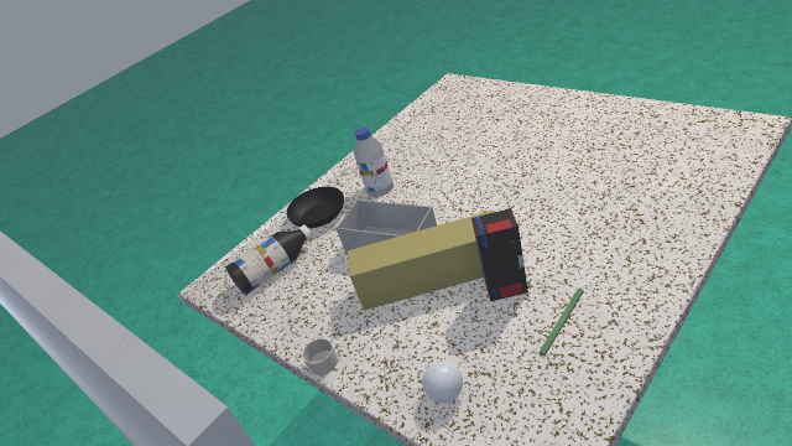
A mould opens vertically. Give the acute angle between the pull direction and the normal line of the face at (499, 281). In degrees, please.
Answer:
90
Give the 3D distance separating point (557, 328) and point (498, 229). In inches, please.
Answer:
6.8
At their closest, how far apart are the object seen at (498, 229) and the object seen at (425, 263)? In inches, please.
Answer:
0.5
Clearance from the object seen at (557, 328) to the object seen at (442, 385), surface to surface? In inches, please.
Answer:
4.7
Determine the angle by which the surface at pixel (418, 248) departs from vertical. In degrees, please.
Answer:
90
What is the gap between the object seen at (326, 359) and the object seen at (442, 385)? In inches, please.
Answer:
6.3
